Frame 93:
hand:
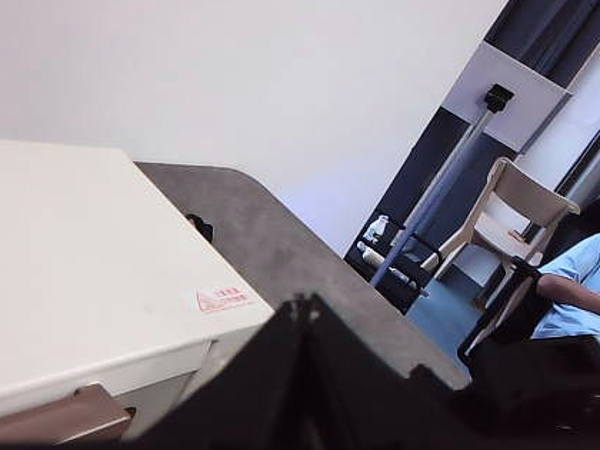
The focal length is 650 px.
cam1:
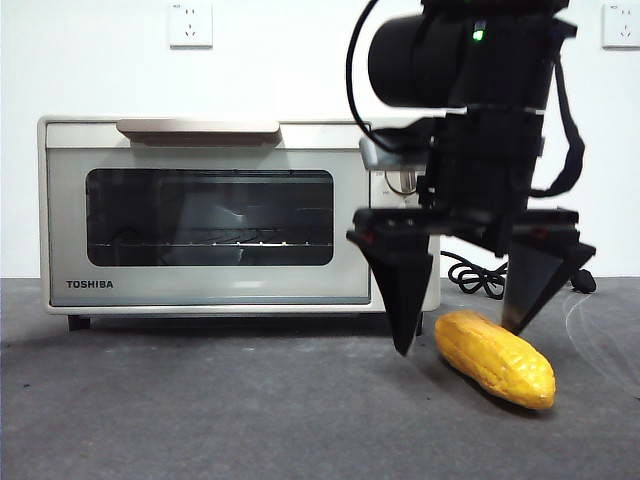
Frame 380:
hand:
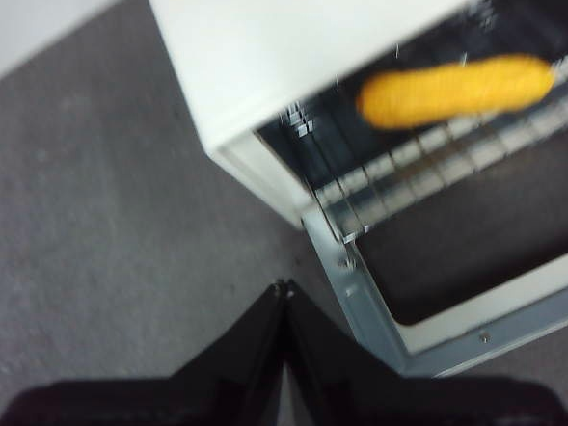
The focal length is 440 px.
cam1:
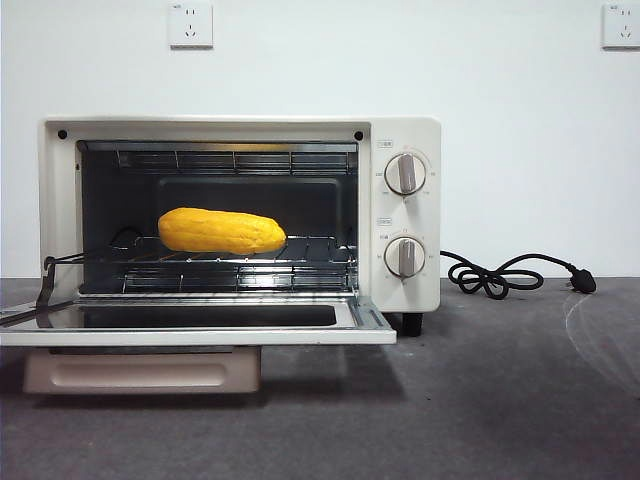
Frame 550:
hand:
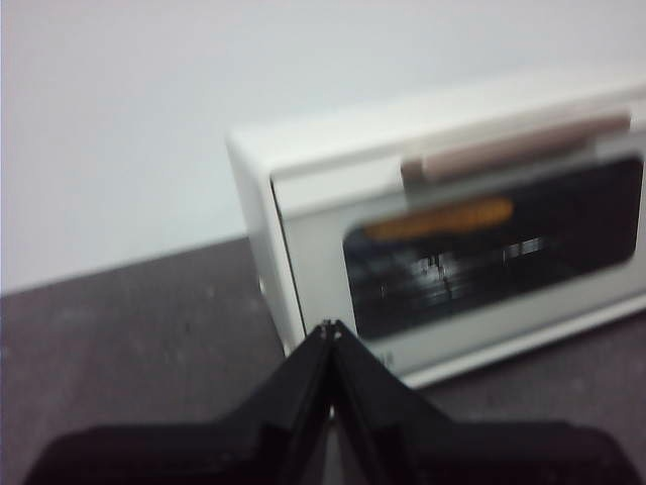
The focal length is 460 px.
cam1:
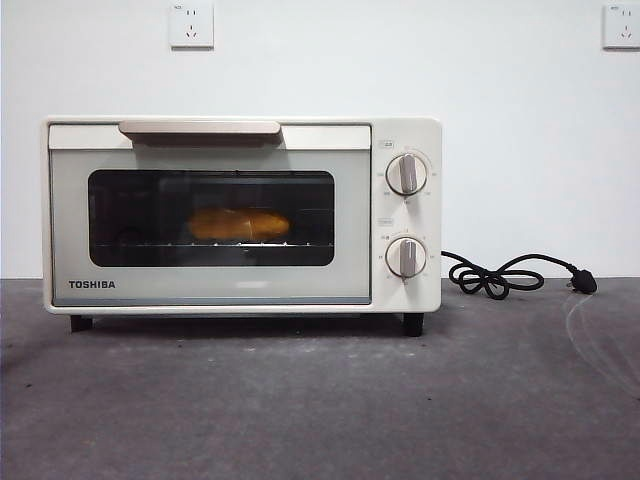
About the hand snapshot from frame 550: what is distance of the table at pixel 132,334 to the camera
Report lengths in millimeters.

497 mm, roughly.

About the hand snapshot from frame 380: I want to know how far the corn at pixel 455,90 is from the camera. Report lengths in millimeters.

Roughly 291 mm from the viewpoint.

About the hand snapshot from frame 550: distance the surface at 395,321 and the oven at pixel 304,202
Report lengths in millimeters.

About 104 mm.

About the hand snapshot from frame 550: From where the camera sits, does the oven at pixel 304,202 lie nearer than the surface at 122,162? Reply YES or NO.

YES

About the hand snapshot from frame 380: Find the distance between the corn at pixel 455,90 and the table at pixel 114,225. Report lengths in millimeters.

Estimated: 415 mm.

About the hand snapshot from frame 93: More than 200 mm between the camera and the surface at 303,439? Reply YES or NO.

NO

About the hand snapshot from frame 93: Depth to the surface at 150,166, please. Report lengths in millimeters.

It's about 999 mm away.

